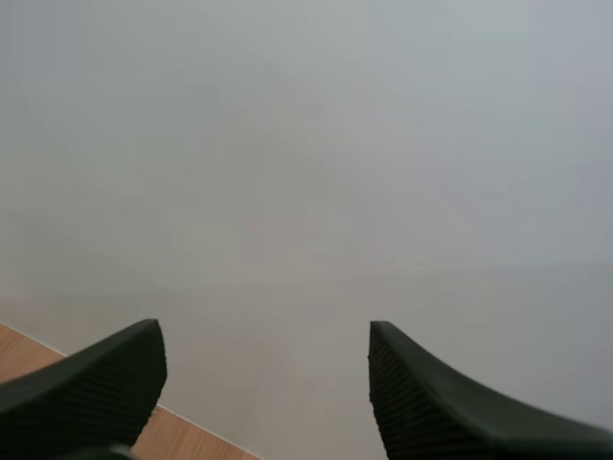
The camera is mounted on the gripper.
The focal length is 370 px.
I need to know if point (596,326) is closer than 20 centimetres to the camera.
No
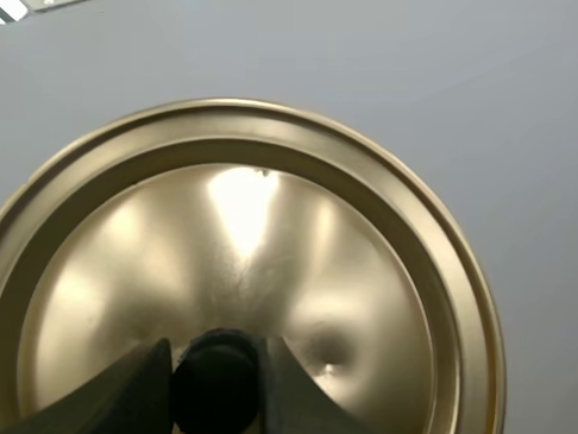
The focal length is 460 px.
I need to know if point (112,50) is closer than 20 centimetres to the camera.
No
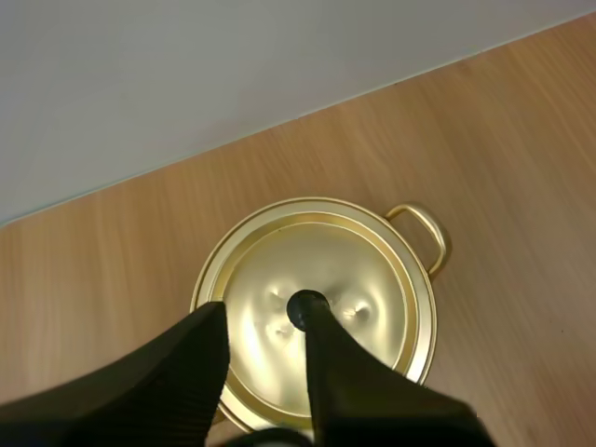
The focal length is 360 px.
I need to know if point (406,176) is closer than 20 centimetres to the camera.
No
